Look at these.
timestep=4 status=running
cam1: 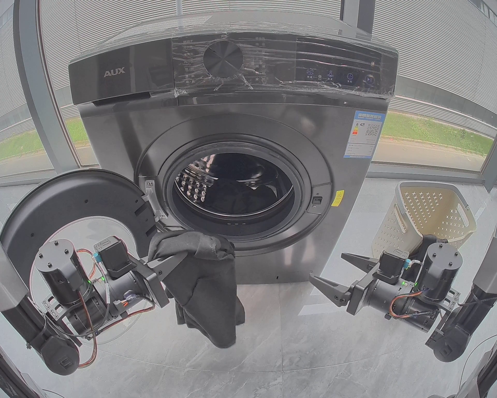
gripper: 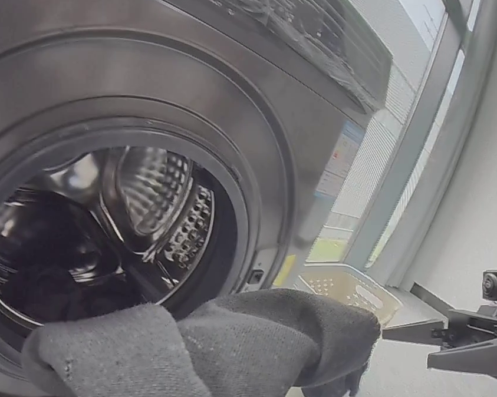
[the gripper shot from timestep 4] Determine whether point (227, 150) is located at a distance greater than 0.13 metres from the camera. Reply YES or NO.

YES

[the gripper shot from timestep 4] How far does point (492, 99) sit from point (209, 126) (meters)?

2.488

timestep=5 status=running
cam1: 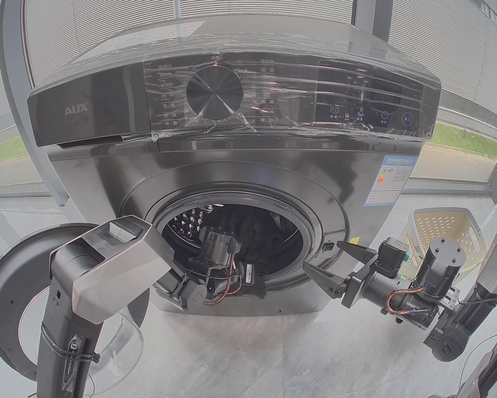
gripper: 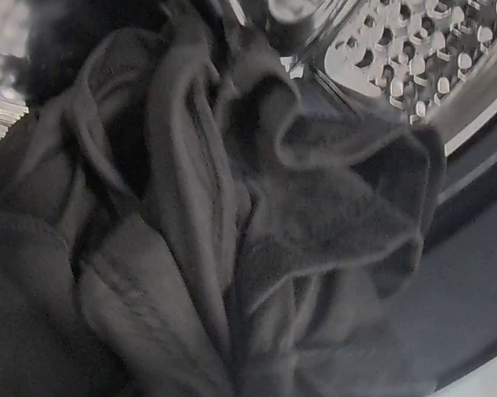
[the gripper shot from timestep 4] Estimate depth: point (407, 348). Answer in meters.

1.376

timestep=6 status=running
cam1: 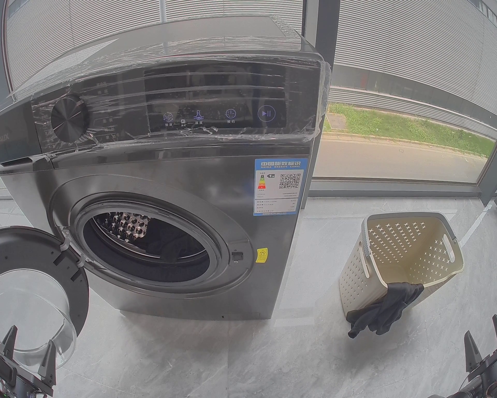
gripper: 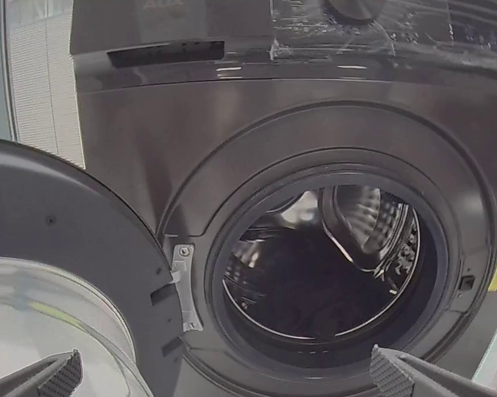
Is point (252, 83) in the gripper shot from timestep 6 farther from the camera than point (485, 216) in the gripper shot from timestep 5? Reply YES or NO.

YES

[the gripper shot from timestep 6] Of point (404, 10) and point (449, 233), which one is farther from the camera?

point (449, 233)

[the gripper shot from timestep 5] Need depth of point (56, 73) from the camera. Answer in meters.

0.236

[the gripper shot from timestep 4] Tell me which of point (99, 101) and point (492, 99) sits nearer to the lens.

point (99, 101)

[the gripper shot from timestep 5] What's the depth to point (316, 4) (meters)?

0.279

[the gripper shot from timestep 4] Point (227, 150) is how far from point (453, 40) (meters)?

2.312

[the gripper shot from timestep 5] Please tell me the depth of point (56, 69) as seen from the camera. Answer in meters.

0.234

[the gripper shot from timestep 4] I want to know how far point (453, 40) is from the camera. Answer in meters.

1.777

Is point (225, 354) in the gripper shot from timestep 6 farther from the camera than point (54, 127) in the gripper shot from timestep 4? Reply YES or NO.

YES

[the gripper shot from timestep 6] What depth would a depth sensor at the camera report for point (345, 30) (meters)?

0.266

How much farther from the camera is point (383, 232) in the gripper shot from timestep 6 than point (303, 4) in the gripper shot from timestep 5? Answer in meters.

0.399

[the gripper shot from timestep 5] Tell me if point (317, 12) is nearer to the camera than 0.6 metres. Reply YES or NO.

YES

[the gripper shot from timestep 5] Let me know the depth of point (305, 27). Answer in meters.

0.294

